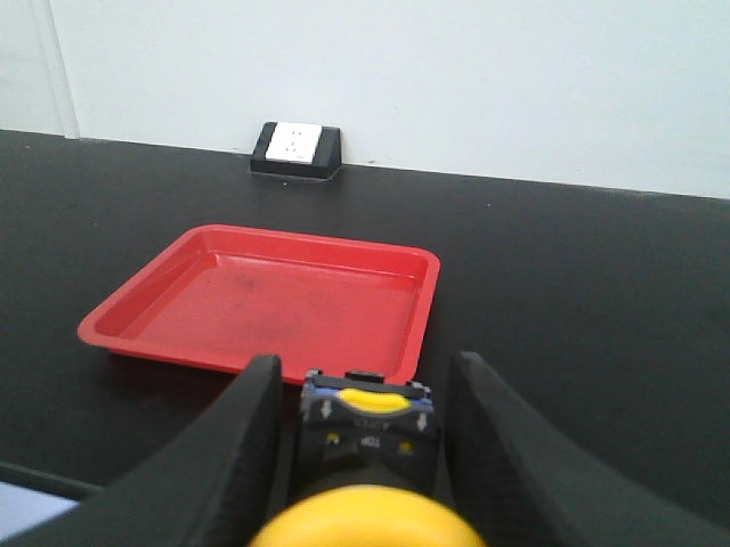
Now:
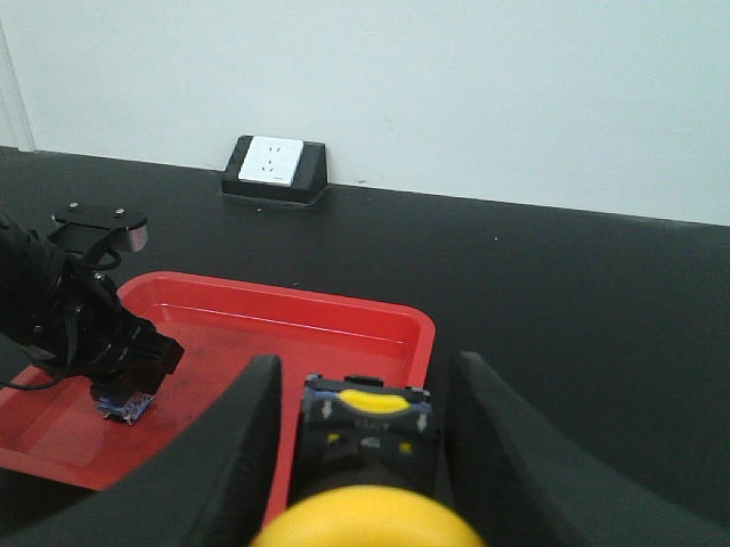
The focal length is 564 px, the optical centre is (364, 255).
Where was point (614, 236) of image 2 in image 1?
[588, 203]
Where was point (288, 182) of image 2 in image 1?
[309, 161]
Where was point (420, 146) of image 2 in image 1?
[422, 130]
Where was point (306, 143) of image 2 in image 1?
[324, 127]
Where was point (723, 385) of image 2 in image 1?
[668, 304]
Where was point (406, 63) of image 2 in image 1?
[410, 57]
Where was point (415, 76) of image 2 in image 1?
[418, 69]
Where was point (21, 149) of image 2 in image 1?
[67, 137]
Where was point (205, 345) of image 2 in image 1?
[253, 279]
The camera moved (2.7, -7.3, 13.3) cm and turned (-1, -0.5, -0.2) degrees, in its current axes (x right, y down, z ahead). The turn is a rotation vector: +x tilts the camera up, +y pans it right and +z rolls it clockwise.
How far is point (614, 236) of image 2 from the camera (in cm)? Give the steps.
In image 1: (588, 203)
Lens distortion: small
Without the rotation = (588, 203) rotated by (1, 0.5, 0.2) degrees = (594, 194)
Shift in y = 194 − 236 = -42 px
Pixels from centre = 194 − 255 = -61 px
Depth = (focal length × move down − pixels from centre × move ahead) ÷ shift = (564 × (-7.3) − (-61) × 13.3) ÷ (-42) = (-4117.2 − (-811.3)) ÷ (-42) = -3305.9 ÷ (-42) = 78.7 cm
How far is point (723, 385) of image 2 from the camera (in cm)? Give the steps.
In image 1: (668, 304)
Lens distortion: small
Without the rotation = (668, 304) rotated by (1, 0.5, 0.2) degrees = (674, 295)
Shift in y = 295 − 385 = -90 px
Pixels from centre = 295 − 255 = 40 px
Depth = (focal length × move down − pixels from centre × move ahead) ÷ shift = (564 × (-7.3) − 40 × 13.3) ÷ (-90) = (-4117.2 − 532) ÷ (-90) = -4649.2 ÷ (-90) = 51.7 cm
